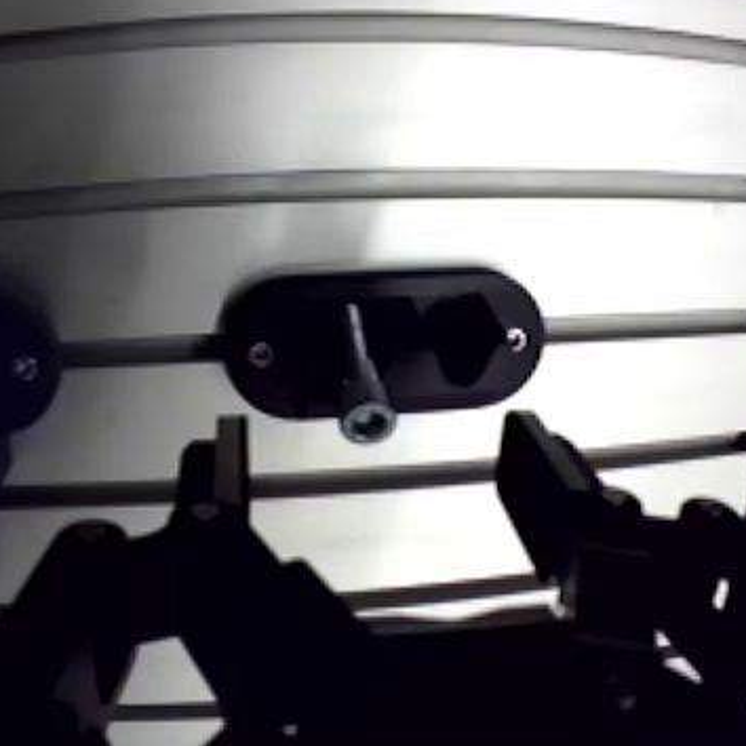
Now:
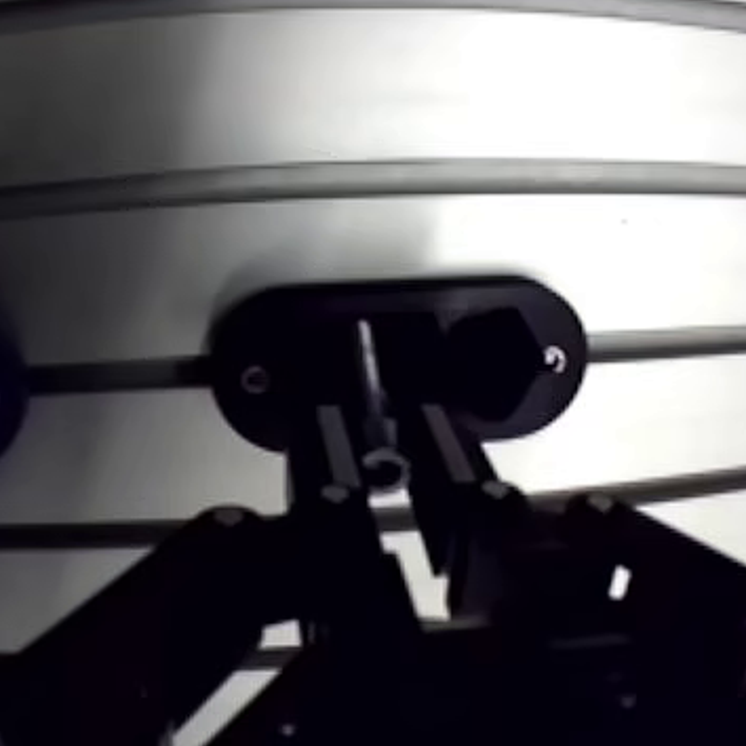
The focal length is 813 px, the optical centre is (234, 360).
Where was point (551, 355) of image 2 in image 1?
[512, 335]
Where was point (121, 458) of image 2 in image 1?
[141, 424]
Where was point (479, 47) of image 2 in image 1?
[449, 74]
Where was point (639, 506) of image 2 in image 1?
[595, 472]
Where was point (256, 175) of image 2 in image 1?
[260, 181]
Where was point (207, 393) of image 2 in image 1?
[219, 366]
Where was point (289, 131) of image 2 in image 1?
[288, 144]
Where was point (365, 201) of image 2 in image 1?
[352, 203]
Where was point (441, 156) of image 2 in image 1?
[417, 166]
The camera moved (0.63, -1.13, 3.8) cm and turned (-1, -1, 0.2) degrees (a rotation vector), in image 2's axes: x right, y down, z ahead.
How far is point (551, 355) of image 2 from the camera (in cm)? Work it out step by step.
In image 1: (512, 335)
Lens distortion: too large to triangulate
Depth ≈ 20.9 cm
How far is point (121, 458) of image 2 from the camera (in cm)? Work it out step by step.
In image 1: (141, 424)
Lens distortion: small
Corrected for the turn = (141, 424) rotated by (1, 1, -0.2) degrees = (156, 410)
Parallax in y = 410 - 458 = -48 px
Pixels from centre = 410 - 360 = 50 px
Depth = (focal length × move down - pixels from centre × move ahead) / parallax = (813 × (-1.13) - 50 × 3.8) / (-48) = (-918.69 - 190) / (-48) = -1108.69 / (-48) = 23.1 cm
